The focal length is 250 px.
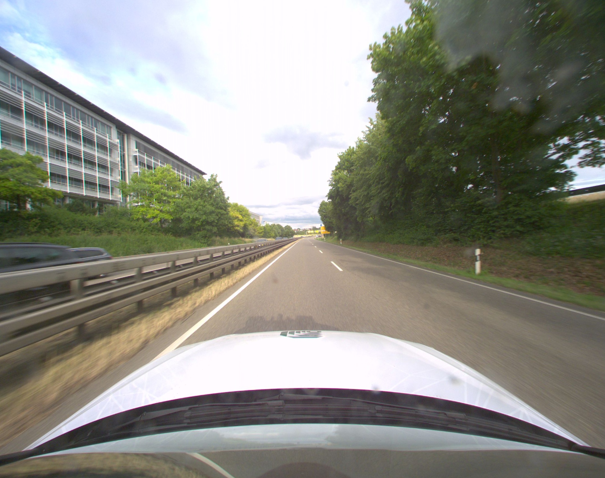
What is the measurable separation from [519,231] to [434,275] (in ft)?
25.3

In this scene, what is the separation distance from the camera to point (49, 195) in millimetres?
21296

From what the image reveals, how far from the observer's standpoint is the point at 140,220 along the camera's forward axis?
36.0 meters

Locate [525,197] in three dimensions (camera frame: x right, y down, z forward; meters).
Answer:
(11.26, -2.06, 12.94)

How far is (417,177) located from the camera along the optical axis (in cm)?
2458

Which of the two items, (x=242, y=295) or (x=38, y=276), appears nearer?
(x=38, y=276)

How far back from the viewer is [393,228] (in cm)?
2966

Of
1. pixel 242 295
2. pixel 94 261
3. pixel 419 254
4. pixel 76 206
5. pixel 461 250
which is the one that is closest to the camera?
pixel 94 261

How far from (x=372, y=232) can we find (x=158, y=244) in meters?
29.6

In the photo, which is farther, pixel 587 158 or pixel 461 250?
pixel 461 250

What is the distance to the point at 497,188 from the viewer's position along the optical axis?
1350 cm

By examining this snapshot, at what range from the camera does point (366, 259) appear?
1608 cm

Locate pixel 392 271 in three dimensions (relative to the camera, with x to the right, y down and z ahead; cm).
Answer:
(374, 133, 1063)

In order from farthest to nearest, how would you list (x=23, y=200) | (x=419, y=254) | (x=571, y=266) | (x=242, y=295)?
(x=23, y=200), (x=419, y=254), (x=571, y=266), (x=242, y=295)

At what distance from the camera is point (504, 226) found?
1299 cm

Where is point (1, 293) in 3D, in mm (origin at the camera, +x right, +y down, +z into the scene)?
(-3065, 543, 2510)

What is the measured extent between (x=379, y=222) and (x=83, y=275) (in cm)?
3779

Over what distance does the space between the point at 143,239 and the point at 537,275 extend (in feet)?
103

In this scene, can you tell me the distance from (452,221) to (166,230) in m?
41.1

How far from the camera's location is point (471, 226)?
631 inches

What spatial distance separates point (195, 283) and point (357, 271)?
6.48 m

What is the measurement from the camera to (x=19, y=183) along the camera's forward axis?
19.4 m

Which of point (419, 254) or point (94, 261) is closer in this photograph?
point (94, 261)
